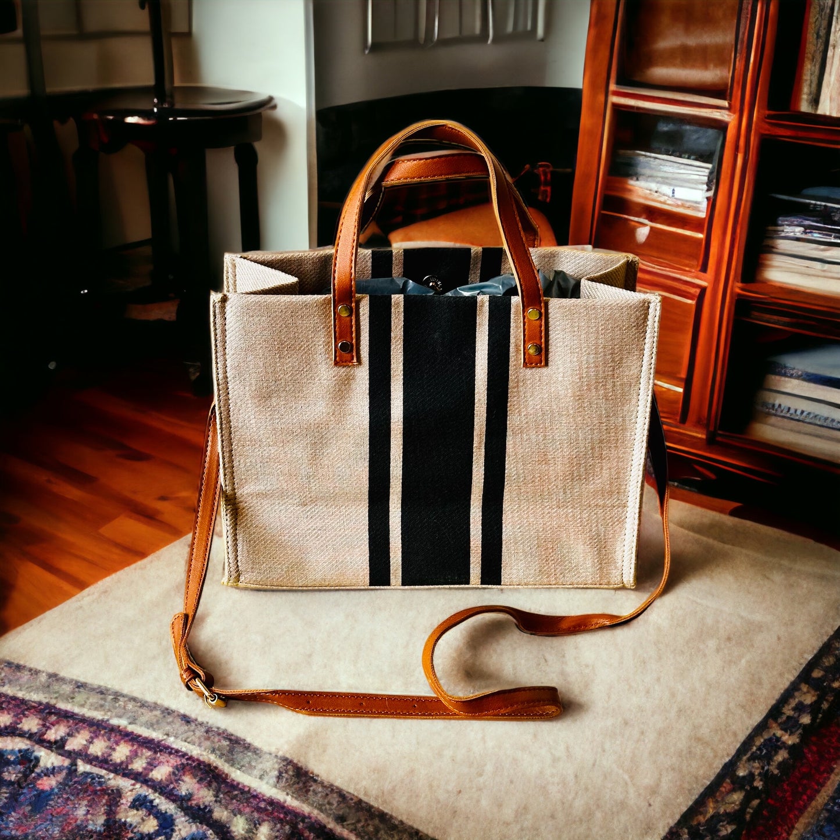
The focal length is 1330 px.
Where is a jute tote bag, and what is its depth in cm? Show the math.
Pixel: (428, 432)
Edges: (171, 629), (633, 276)
Apparent size = √((633 - 171)² + (629 - 276)²) = 581 px
True size ≈ 43.0 cm
Distance from the camera = focal length · true size / apparent size = 1330 · 43.0 / 581 = 98.4 cm
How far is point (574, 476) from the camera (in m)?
1.001
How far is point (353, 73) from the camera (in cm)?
142.6
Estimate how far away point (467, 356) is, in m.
0.969
